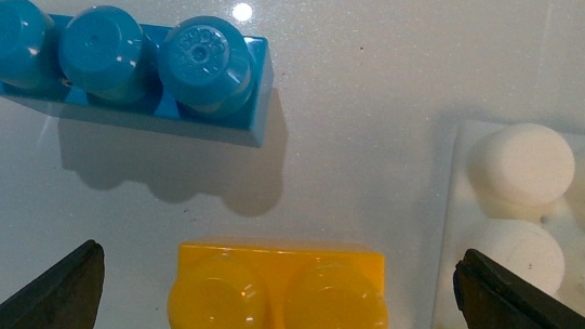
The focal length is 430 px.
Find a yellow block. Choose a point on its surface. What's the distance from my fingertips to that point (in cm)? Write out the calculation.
Where the fingertips would meet: at (276, 258), depth ≈ 10.2 cm
Yellow block: at (306, 298), depth ≈ 11.4 cm
Ahead = object depth − fingertip depth = 11.4 − 10.2 = 1.2 cm
Right of the fingertips ≈ 0.9 cm
Down from the fingertips ≈ 1.3 cm
Total distance = √(ahead² + right² + down²) = √(1.2² + 0.9² + 1.3²) = 2.0 cm
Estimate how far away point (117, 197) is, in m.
0.187
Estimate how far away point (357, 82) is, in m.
0.179
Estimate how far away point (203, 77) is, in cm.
12.1
